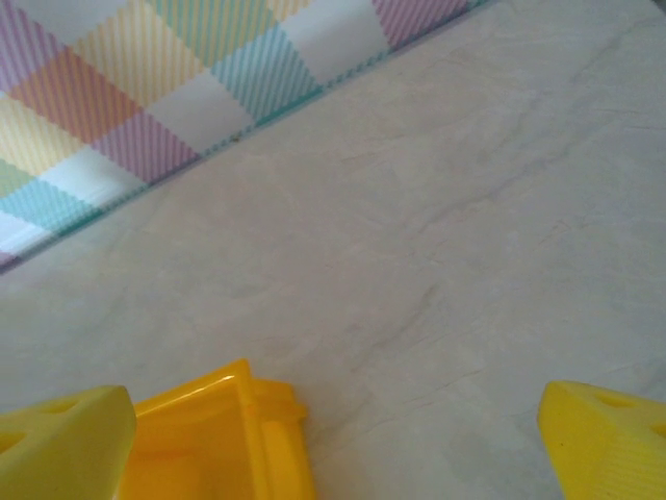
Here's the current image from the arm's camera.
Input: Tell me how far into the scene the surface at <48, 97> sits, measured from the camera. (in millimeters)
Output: 405 millimeters.
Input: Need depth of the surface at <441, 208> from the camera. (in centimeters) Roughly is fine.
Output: I'd estimate 34 centimeters.
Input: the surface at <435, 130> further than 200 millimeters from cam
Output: Yep.
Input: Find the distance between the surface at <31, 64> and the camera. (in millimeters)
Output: It's about 375 millimeters away.
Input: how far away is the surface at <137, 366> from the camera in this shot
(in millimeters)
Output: Close to 416 millimeters.
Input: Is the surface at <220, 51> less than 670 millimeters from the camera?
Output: Yep.
